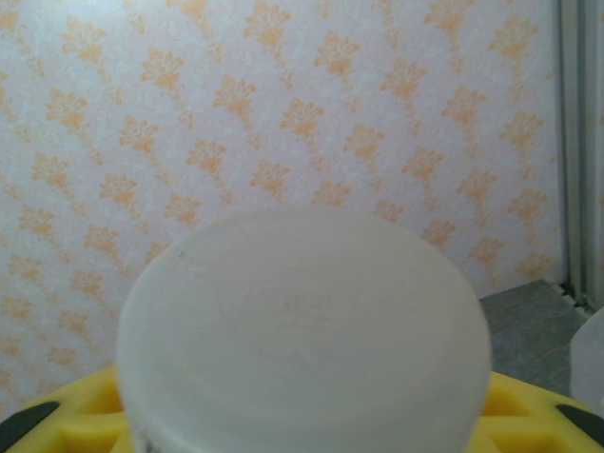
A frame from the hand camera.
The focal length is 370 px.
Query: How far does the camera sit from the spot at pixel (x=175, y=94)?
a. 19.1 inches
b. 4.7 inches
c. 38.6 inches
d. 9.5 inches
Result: a
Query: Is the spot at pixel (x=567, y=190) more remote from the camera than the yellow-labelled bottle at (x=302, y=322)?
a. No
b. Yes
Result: b
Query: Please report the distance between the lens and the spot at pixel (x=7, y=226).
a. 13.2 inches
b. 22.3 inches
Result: b
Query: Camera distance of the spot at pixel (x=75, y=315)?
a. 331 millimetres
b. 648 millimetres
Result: b
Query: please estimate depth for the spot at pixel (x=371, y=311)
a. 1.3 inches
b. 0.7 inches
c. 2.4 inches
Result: c
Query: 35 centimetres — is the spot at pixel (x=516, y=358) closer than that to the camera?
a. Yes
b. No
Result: b
